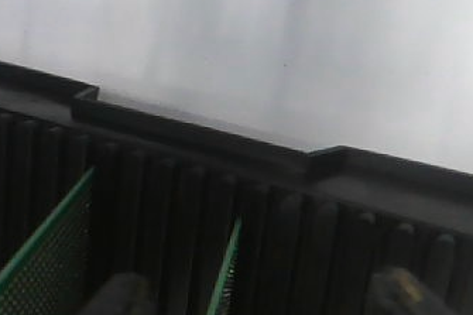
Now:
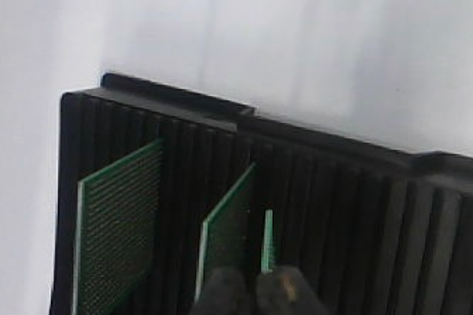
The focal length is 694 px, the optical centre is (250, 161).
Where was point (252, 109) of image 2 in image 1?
[94, 89]
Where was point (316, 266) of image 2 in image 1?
[182, 310]
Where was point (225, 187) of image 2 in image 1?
[53, 202]
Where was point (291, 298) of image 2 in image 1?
on the gripper
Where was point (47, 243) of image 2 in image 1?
out of view
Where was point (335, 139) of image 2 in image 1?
[204, 132]
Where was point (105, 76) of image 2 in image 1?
out of view
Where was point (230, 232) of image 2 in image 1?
[51, 281]
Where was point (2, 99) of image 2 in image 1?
out of view
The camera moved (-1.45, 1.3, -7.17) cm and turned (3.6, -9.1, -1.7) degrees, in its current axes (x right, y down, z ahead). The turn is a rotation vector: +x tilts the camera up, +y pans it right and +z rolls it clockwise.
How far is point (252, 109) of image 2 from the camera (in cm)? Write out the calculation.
Match in image 1: (94, 89)
Lens distortion: small
Without the rotation = (94, 89) rotated by (-3.6, 9.1, 1.7) degrees = (209, 131)
Shift in x = 209 - 252 = -43 px
Pixels from centre = 209 - 250 = -41 px
Depth = (focal length * move right - pixels from centre * move ahead) / shift = (694 * (-1.45) - (-41) * (-7.17)) / (-43) = (-1006.3 - 293.97) / (-43) = -1300.27 / (-43) = 30.2 cm
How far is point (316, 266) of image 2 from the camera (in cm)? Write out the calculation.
Match in image 1: (182, 310)
Lens distortion: small
Without the rotation = (182, 310) rotated by (-3.6, 9.1, 1.7) degrees = (287, 355)
Shift in y = 355 - 266 = 89 px
Pixels from centre = 355 - 161 = 194 px
Depth = (focal length * move down - pixels from centre * move ahead) / shift = (694 * 1.3 - 194 * (-7.17)) / 89 = (902.2 - (-1390.98)) / 89 = 2293.18 / 89 = 25.8 cm
